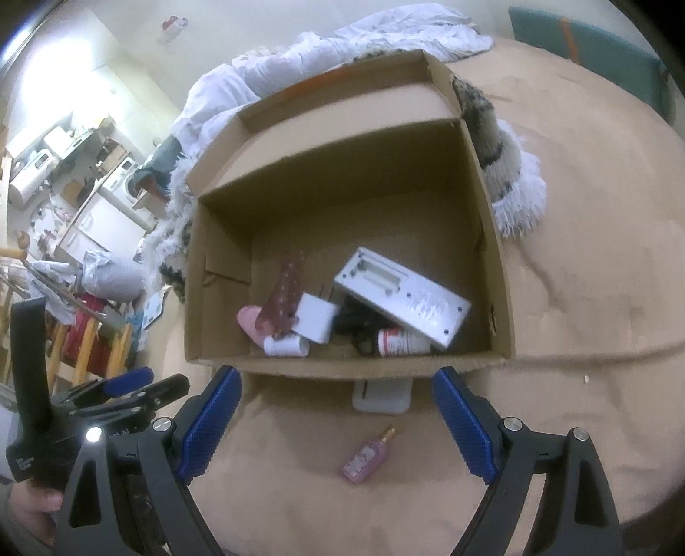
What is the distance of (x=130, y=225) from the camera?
6.893 ft

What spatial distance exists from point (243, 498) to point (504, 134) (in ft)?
1.78

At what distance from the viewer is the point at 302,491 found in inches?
7.60

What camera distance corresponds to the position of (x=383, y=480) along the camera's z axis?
17.8cm

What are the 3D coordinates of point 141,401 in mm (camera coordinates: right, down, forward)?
(-136, 81, 128)

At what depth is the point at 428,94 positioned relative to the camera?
0.22 meters

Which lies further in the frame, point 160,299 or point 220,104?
point 160,299

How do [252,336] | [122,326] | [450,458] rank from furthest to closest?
[122,326], [252,336], [450,458]

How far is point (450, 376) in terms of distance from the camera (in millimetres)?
97

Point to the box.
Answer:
(341, 366)

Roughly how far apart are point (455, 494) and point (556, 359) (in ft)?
0.47

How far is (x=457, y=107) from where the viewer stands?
16.9 cm

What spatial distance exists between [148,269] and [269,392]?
0.39 m

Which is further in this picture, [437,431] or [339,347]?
[339,347]

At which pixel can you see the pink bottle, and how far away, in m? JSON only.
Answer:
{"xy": [366, 458], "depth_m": 0.193}

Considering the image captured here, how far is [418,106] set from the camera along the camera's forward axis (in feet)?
0.66

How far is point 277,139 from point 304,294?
18.4 cm

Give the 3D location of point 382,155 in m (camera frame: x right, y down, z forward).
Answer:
(0.036, -0.109, 0.217)

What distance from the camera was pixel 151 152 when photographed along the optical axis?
2.20 m
